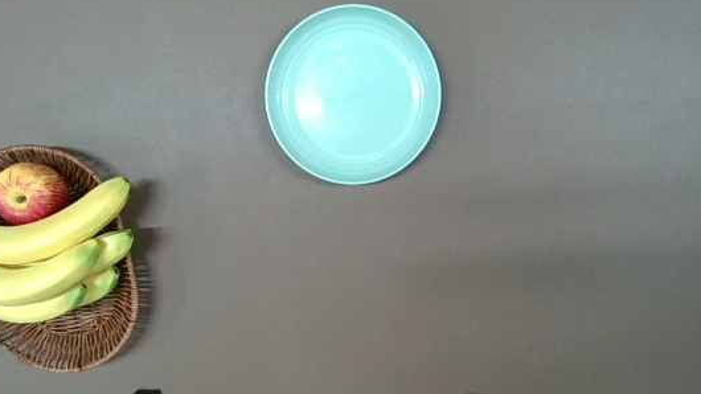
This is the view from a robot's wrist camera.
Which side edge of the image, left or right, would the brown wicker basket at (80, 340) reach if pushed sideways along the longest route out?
right
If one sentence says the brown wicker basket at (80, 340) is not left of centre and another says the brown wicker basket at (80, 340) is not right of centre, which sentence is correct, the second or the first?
the second
